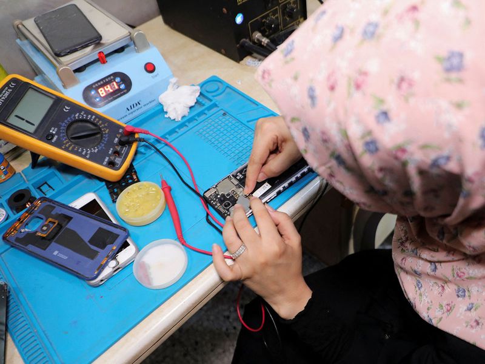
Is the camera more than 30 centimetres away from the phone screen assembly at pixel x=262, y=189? Yes.
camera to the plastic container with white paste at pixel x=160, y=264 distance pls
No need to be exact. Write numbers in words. Fifty-nine centimetres.
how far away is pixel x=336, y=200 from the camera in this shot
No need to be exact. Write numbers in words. Eighty-eight centimetres.
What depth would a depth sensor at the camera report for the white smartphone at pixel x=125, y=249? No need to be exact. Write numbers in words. Fifty-nine centimetres.
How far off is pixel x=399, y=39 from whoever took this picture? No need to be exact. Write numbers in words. Thirty-eight centimetres.
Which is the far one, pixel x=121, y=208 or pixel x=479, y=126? Pixel x=121, y=208.
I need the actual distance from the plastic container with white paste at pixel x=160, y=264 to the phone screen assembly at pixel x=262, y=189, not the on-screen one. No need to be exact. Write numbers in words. Sixteen centimetres.
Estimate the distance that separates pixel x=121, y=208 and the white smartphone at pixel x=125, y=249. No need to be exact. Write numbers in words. Six centimetres.
